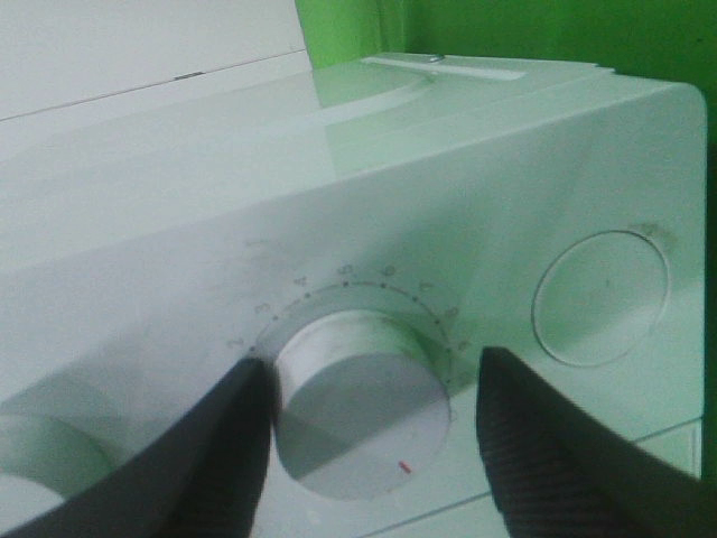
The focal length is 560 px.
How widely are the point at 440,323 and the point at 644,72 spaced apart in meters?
0.100

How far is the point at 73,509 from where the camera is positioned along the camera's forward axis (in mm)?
63

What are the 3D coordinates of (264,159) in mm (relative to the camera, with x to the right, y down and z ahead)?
(-24, -22, 140)

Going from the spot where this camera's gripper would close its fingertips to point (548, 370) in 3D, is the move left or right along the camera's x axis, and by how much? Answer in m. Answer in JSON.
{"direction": "right", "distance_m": 0.045}

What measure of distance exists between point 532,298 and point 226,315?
0.067 m

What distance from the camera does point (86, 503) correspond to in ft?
0.211

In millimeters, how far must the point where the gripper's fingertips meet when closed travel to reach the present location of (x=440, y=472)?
37

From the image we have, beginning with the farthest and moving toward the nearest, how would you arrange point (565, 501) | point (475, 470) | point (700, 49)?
point (700, 49) → point (475, 470) → point (565, 501)

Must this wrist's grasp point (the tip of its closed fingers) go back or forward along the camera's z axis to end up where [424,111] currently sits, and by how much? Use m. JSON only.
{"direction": "forward", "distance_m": 0.038}

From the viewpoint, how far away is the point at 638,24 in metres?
0.164

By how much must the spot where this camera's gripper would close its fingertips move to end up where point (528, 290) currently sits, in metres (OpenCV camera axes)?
(0.037, -0.022, 0.005)

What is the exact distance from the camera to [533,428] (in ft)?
0.294

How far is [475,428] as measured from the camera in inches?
4.15

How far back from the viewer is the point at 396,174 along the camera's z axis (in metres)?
0.113

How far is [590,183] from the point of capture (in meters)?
0.119

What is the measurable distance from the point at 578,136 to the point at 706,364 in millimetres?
83

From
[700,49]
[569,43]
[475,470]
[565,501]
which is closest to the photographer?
[565,501]

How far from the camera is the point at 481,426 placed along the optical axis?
10.5cm

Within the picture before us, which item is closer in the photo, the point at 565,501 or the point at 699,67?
the point at 565,501

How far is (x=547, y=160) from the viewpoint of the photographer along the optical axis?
0.116 m

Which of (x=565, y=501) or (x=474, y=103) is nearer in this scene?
(x=565, y=501)

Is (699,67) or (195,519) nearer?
(195,519)

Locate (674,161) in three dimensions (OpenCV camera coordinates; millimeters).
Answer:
(67, -18, 120)

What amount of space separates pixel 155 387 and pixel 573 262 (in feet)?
0.310

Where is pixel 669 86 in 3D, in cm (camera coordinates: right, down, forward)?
(6.5, -3.4, 11.8)

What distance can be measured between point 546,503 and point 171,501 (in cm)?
4.9

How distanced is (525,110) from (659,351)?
66 mm
